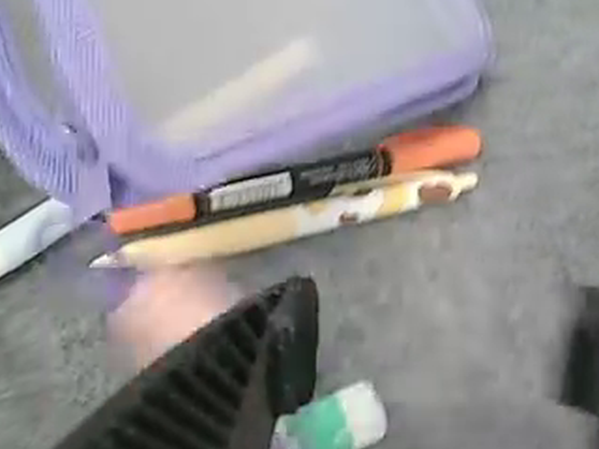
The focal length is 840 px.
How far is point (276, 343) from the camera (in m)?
0.117
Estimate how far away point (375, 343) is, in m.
0.302
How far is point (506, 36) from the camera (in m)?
0.371
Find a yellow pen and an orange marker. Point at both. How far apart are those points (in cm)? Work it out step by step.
Yellow pen: at (395, 195), depth ≈ 31.2 cm
Orange marker: at (440, 144), depth ≈ 32.5 cm
Offset across the image ≈ 2.6 cm
Depth offset = 32.5 - 31.2 = 1.3 cm
Total distance = √(offset across the image² + depth offset²) = √(2.6² + 1.3²) = 2.9 cm
